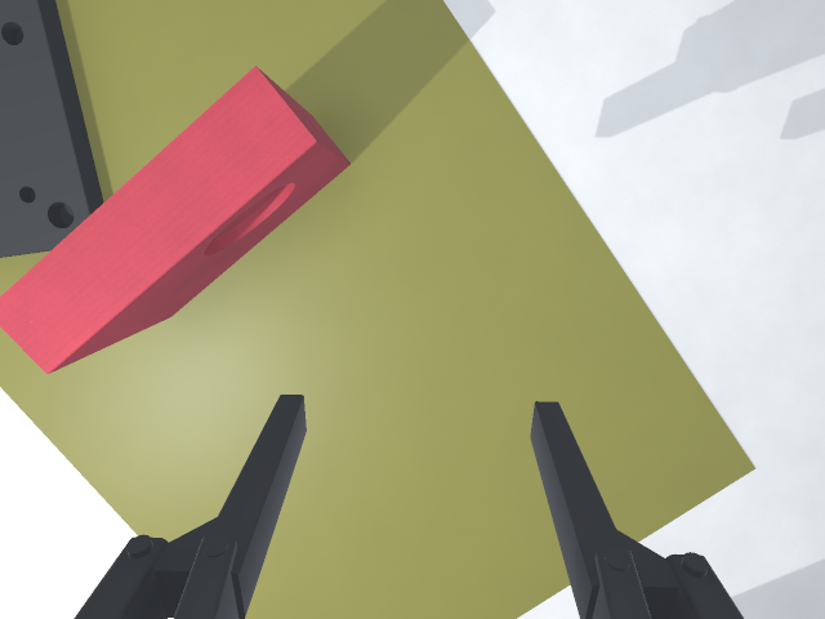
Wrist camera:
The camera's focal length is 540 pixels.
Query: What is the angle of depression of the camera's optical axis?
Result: 79 deg
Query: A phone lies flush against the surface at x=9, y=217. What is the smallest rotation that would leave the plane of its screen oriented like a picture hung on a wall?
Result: 90 deg
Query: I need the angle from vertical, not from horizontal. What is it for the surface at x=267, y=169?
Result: 90 deg
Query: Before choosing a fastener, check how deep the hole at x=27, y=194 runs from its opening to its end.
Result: 0.01 m
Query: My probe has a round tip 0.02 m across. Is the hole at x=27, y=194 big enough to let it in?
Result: No
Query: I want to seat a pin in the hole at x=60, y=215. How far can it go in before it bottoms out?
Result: 0.01 m
